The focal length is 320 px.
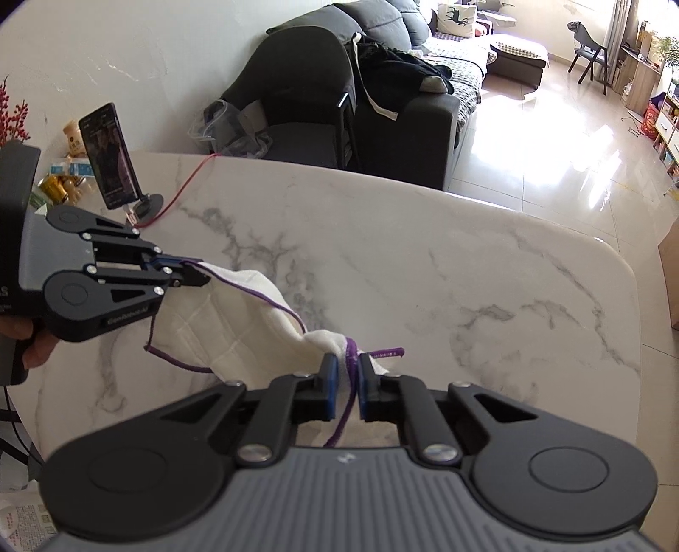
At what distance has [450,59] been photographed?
5.311 ft

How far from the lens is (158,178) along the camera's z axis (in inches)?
20.10

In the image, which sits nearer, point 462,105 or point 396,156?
point 396,156

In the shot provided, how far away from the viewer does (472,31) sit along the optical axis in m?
1.977

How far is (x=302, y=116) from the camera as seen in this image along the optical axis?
1107 millimetres

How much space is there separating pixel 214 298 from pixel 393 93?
41.02 inches

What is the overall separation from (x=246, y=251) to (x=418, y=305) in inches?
8.58

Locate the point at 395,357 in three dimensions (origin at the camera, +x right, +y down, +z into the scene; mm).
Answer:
(43, 70, 293)

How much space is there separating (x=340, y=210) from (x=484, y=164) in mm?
1516

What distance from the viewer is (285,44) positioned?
2.798 ft

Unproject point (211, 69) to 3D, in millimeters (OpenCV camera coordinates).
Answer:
(-501, -772, 866)

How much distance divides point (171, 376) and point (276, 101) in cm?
114.3

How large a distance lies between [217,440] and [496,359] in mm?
281

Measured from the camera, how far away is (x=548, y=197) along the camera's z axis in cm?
141.6

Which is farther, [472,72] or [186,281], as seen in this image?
[472,72]

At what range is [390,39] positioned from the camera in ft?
4.817

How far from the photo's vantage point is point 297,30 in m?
0.819

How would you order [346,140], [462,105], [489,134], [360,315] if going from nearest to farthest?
1. [360,315]
2. [346,140]
3. [462,105]
4. [489,134]

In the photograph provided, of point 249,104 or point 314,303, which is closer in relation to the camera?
point 314,303

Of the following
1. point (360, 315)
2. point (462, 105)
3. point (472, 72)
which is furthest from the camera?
point (472, 72)

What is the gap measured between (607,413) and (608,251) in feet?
0.744

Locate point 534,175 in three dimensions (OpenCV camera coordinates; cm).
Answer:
(106.2, -62.4, 152.1)

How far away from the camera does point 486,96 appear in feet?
6.815
